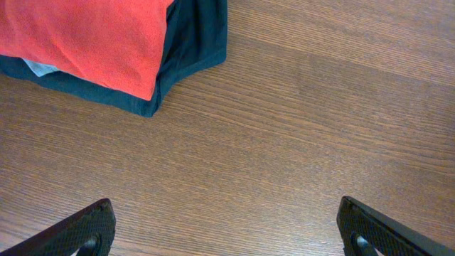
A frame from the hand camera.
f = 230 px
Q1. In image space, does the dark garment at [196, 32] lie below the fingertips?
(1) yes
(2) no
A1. (2)

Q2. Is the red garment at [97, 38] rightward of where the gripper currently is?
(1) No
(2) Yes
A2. (1)

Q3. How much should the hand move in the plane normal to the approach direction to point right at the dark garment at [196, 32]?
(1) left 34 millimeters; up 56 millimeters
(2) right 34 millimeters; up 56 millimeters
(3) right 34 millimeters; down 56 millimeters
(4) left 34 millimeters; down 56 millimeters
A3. (1)

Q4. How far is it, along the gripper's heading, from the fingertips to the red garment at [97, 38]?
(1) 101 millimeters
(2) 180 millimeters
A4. (1)

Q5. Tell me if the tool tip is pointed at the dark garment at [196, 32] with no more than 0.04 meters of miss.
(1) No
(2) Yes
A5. (1)

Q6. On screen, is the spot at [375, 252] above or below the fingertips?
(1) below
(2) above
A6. (1)

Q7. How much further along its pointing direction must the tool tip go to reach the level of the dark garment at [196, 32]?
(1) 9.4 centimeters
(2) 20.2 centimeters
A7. (2)

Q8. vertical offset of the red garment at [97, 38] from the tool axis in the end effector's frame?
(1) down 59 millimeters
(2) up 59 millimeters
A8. (2)

